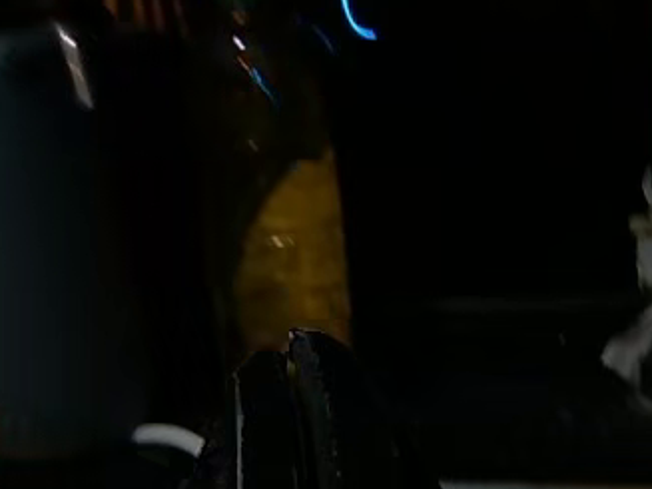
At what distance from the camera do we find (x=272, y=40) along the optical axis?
1.418 ft

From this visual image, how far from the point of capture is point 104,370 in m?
0.45

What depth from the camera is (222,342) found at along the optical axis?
1.606 feet

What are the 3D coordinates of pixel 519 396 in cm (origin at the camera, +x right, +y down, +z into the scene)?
(11.0, 8.6, 48.0)

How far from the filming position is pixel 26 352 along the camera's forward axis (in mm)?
435

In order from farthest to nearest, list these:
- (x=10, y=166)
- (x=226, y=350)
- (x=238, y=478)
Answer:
(x=226, y=350)
(x=10, y=166)
(x=238, y=478)

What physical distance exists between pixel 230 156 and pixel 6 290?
0.14 metres

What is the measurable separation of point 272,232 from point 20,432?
0.18 meters

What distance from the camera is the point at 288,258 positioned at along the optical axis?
46.2cm

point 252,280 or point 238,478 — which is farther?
point 252,280

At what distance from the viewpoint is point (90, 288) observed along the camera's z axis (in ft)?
1.45

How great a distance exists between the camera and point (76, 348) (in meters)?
0.44

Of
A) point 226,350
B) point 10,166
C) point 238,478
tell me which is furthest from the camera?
point 226,350

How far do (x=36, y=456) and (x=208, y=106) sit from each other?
222 mm

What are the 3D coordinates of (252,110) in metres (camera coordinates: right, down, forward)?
(-0.040, -0.073, 0.438)

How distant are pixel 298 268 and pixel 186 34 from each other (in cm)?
14.5

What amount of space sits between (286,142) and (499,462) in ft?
0.66

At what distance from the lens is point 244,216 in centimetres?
46.5

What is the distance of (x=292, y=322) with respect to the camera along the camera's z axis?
46.9 centimetres

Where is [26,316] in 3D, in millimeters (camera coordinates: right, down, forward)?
(-164, 39, 430)

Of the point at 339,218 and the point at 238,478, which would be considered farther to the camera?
the point at 339,218

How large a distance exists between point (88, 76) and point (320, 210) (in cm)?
16.8

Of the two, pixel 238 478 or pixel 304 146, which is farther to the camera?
pixel 304 146
